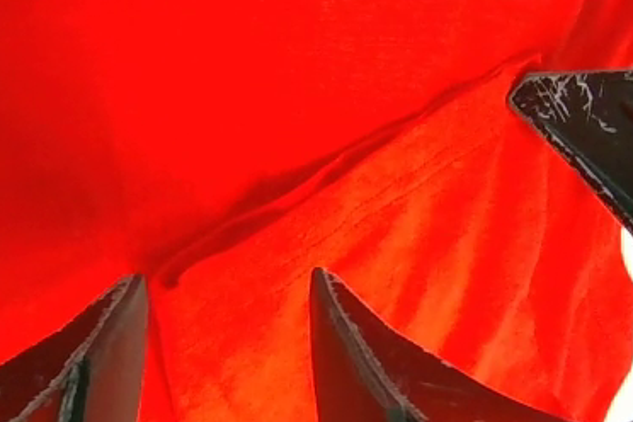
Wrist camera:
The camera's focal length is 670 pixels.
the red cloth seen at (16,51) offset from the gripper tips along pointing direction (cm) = 3.2
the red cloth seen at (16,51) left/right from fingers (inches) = 1.7 left
